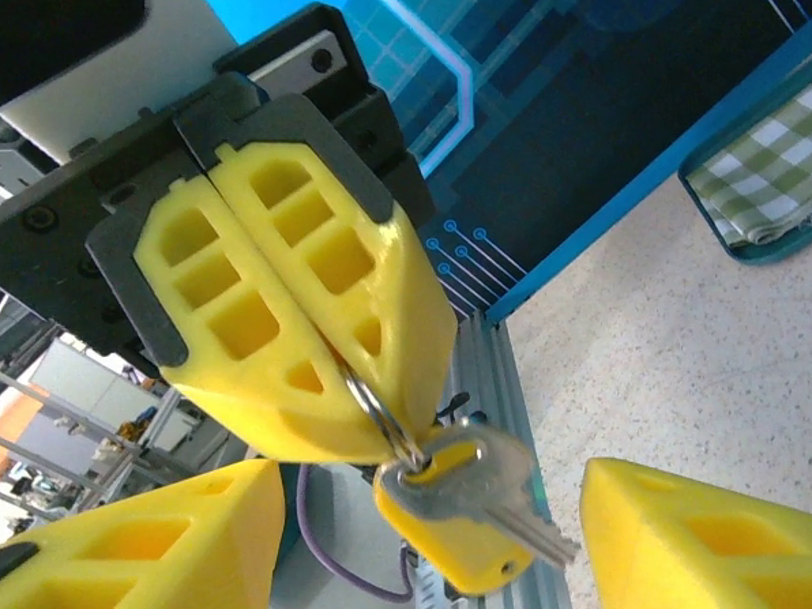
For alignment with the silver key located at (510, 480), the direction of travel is right.
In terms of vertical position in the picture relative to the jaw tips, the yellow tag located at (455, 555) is further down.
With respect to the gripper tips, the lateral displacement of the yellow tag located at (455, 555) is 0.5 cm to the right.
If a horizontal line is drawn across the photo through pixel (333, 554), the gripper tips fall above it.
